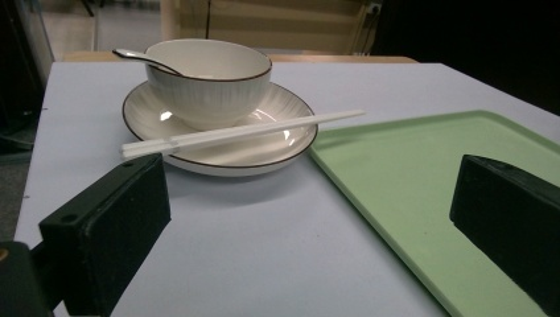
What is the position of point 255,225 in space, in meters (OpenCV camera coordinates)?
(-0.018, 0.049, 0.212)

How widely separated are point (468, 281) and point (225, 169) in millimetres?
191

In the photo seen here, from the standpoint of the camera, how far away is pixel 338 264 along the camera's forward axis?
19.7 centimetres

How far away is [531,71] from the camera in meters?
0.95

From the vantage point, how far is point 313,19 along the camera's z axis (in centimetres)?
172.2

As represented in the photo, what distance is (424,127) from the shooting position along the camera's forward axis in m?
0.38

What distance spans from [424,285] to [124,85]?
0.37 meters

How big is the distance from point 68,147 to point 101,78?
14.5 cm

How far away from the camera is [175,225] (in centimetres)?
20.4

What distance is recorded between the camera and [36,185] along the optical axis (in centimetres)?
21.1

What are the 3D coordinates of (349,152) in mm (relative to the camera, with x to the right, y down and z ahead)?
(73, -7, 303)

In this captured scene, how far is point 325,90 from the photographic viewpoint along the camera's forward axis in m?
0.43

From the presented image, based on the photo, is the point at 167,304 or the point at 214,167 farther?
the point at 214,167

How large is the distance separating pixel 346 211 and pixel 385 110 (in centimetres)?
22.8

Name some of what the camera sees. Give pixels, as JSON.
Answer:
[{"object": "bowl", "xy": [208, 78]}]

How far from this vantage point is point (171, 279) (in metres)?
0.17

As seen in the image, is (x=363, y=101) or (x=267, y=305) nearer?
(x=267, y=305)
